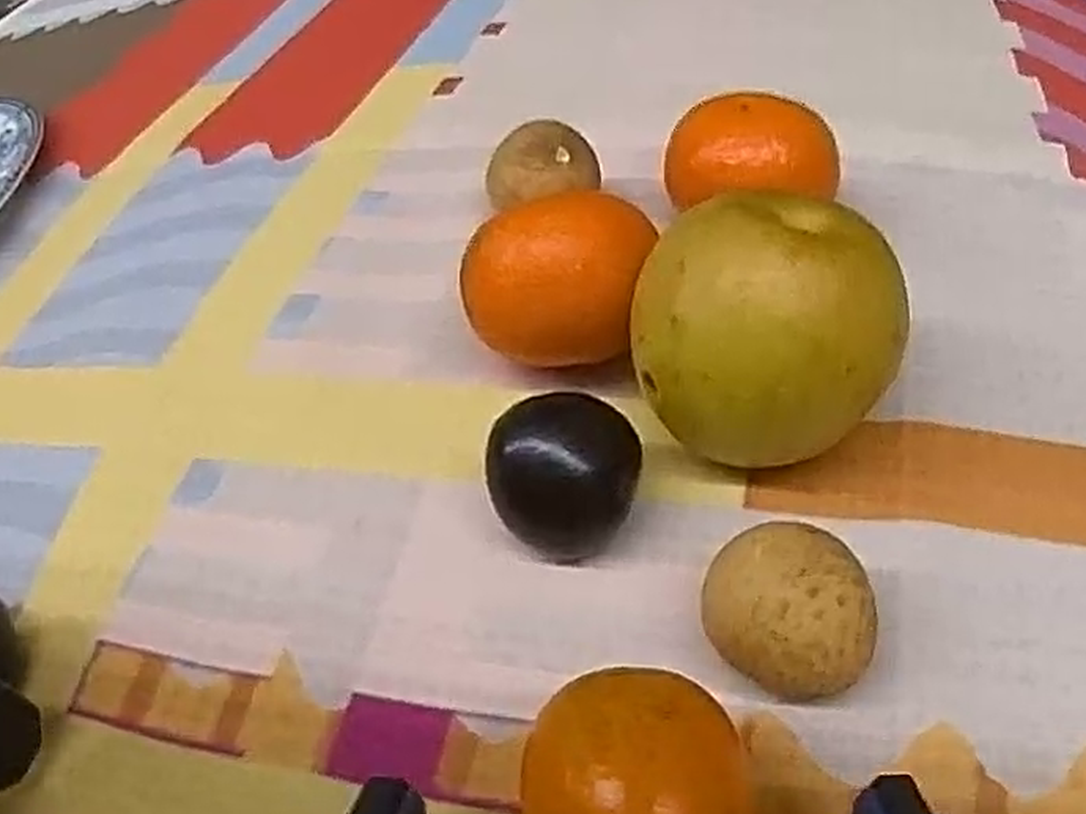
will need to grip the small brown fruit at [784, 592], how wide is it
2.7 cm
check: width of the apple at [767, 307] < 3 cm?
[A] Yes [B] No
B
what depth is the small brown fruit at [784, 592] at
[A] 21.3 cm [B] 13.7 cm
B
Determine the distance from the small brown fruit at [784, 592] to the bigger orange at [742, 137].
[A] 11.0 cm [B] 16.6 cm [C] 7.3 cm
A
